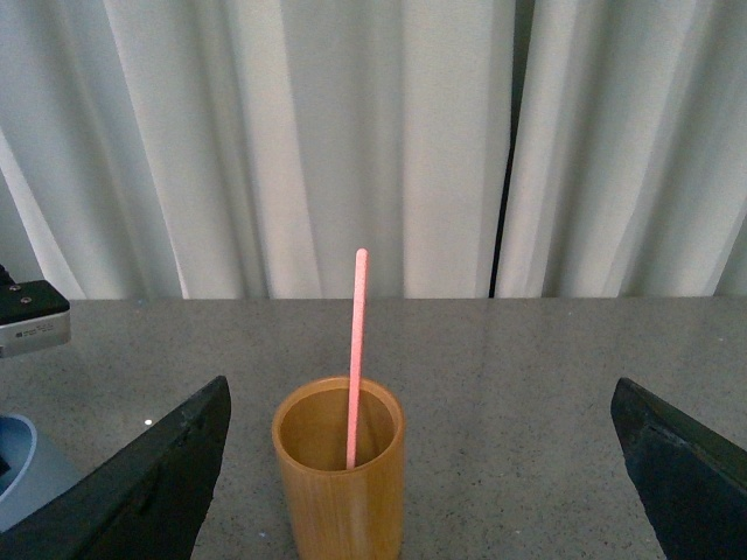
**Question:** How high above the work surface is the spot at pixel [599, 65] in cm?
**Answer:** Around 29.8 centimeters.

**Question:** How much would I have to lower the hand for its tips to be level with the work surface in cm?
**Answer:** Around 27.3 centimeters.

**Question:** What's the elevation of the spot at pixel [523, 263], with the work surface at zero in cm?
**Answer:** Around 5.5 centimeters.

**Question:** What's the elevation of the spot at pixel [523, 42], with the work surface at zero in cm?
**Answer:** Around 32.3 centimeters.

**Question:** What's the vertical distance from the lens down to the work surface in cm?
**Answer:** Around 34.2 centimeters.

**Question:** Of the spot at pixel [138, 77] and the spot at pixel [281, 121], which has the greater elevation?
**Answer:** The spot at pixel [138, 77].

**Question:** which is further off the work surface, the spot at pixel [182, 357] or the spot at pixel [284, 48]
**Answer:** The spot at pixel [284, 48].

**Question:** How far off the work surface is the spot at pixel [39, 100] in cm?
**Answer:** Around 27.7 centimeters.

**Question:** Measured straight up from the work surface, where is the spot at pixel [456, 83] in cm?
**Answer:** Around 28.5 centimeters.

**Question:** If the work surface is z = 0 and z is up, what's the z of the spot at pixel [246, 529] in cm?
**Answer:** Around 0.0 centimeters.

